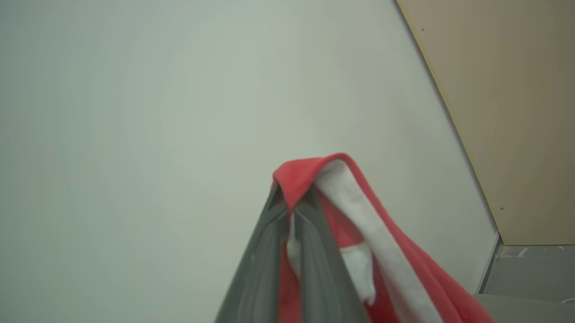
**Question:** Tell me whether point x=451, y=76 is closer to the camera than point x=55, y=10. (Y/N)
**Answer:** N

**Question:** Less than 1300 mm from the camera: is that where point x=431, y=168 is? (Y/N)
**Answer:** Y

**Question:** closer to camera: point x=103, y=28 or point x=399, y=184?
**Answer:** Point x=103, y=28

**Question:** How far into the scene is point x=46, y=230, counting from the camera?
**Answer:** About 318 mm

**Question:** Under 300 mm from the camera, point x=209, y=239? (Y/N)
**Answer:** N

